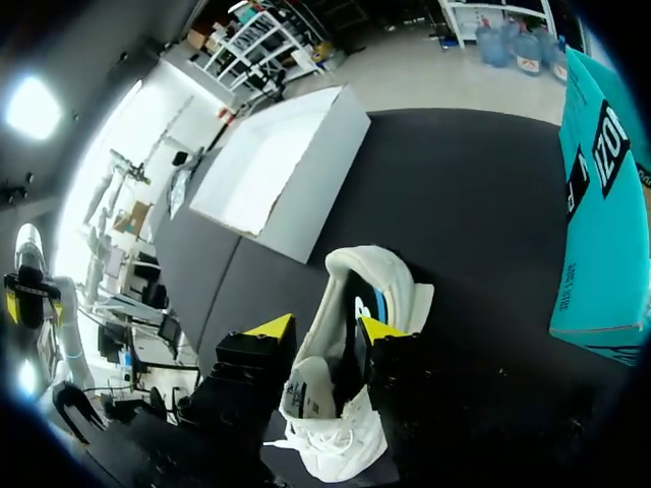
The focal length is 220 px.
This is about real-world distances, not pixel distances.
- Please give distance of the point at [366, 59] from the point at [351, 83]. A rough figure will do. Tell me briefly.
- Around 67 cm.
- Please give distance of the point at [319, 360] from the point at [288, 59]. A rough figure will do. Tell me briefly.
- Around 439 cm.
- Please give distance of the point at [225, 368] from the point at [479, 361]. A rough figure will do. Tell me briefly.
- Around 22 cm.
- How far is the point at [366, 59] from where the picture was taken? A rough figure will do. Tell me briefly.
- Roughly 208 cm from the viewpoint.
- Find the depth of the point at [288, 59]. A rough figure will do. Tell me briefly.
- Around 286 cm.
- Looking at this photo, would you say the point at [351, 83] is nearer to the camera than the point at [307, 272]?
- No.
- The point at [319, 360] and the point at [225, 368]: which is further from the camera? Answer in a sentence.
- I think the point at [319, 360].
